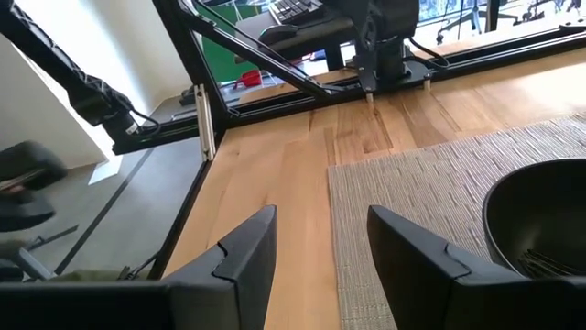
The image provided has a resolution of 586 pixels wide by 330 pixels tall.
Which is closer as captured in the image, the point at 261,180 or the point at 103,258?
the point at 261,180

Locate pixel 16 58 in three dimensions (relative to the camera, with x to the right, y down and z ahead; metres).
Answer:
(-2.240, -0.851, 2.327)

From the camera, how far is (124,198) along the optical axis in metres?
2.21

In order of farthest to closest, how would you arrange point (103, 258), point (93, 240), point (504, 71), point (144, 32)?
point (144, 32) > point (93, 240) > point (103, 258) > point (504, 71)

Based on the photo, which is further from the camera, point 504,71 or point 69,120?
point 69,120

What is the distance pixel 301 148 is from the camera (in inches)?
19.79

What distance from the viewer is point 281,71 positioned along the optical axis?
561 millimetres

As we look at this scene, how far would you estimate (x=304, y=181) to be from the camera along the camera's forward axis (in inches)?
17.00

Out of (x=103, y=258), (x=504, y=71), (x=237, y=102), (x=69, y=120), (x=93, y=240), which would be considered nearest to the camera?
(x=504, y=71)

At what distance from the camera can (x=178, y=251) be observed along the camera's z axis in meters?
0.39

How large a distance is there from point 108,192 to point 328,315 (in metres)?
2.59

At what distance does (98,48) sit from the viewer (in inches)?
116.90

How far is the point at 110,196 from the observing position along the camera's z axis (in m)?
2.29

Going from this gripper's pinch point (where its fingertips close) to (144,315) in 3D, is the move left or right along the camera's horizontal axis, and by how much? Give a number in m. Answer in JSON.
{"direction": "left", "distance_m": 0.029}

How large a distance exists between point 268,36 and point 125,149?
485 mm

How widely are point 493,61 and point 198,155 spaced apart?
1.920 ft

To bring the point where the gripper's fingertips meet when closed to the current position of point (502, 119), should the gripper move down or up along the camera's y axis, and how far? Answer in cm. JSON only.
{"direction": "up", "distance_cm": 8.5}

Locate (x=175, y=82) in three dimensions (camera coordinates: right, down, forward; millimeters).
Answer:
(-1502, -1003, 3578)

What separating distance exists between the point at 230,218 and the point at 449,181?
28.9 centimetres

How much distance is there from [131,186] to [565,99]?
8.455 ft

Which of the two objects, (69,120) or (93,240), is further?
(69,120)

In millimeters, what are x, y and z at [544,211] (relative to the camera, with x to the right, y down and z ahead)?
(211, 39, 252)

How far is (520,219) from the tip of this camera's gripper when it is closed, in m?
0.23

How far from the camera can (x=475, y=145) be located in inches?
15.59

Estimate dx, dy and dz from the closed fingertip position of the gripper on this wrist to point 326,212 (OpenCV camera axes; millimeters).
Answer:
(24, 40, 264)

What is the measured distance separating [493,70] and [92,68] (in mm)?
3447

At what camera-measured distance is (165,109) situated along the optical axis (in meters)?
3.48
